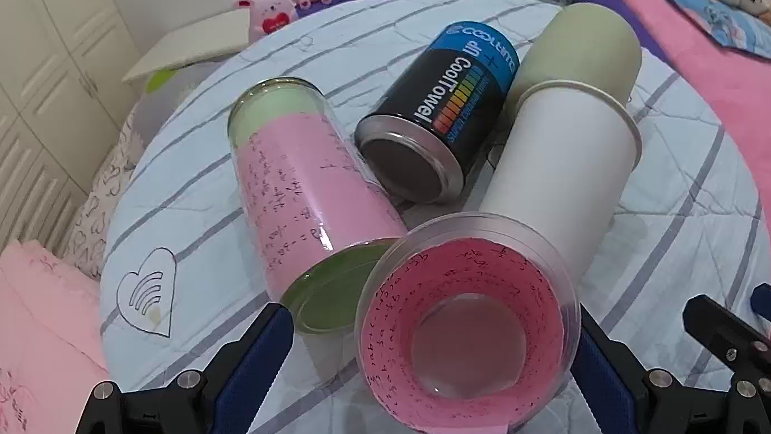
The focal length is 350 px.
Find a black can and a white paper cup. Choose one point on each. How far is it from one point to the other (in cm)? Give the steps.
Black can: at (428, 128), depth: about 15.2 cm
White paper cup: at (570, 153), depth: about 13.3 cm
Offset across the image: about 6.1 cm
Depth offset = 15.2 - 13.3 = 1.9 cm
Total distance = sqrt(offset across the image^2 + depth offset^2) = sqrt(6.1^2 + 1.9^2) = 6.4 cm
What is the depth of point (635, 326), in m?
0.140
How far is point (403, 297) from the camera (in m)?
0.114
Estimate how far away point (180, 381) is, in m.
0.062
